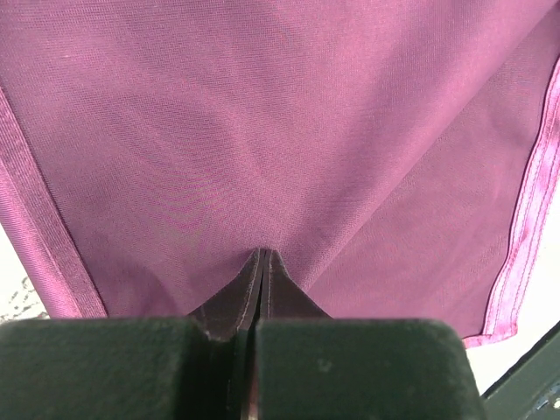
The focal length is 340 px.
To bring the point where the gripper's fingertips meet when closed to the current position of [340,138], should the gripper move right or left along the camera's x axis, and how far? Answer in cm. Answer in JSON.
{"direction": "right", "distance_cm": 3.0}

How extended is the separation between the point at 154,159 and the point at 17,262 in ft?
0.21

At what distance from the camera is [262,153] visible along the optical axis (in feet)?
0.43

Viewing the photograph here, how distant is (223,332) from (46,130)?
3.67 inches

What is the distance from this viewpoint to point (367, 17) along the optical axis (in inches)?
4.78

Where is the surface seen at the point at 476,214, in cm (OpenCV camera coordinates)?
(10.1, 0.0, 17.8)

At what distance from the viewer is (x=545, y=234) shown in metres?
0.20

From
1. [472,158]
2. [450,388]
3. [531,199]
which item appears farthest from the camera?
[531,199]

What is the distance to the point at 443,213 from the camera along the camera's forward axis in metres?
0.17

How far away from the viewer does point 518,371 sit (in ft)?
0.86

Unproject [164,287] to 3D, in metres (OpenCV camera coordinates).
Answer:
(-0.049, 0.031, 0.143)

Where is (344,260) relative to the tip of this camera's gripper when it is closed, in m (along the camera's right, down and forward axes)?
(0.036, 0.004, 0.017)

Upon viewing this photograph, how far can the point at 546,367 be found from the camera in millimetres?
270

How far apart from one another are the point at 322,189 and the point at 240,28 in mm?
68

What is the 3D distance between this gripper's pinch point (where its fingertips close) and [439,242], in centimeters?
9.4

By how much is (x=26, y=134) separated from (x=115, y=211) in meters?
0.04

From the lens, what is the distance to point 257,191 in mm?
137

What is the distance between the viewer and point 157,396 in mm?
30

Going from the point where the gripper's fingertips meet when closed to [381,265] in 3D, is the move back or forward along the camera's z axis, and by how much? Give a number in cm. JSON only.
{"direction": "forward", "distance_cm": 2.5}

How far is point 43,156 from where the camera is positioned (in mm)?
112

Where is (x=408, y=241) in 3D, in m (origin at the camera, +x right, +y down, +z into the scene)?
(0.064, 0.014, 0.173)

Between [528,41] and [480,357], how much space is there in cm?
20.2

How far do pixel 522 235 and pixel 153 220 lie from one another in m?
0.20

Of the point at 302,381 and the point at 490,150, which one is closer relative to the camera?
the point at 302,381

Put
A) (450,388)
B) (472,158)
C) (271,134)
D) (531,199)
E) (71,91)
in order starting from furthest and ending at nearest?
(531,199) > (472,158) > (271,134) > (71,91) > (450,388)

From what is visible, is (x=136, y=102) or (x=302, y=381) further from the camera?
(x=136, y=102)
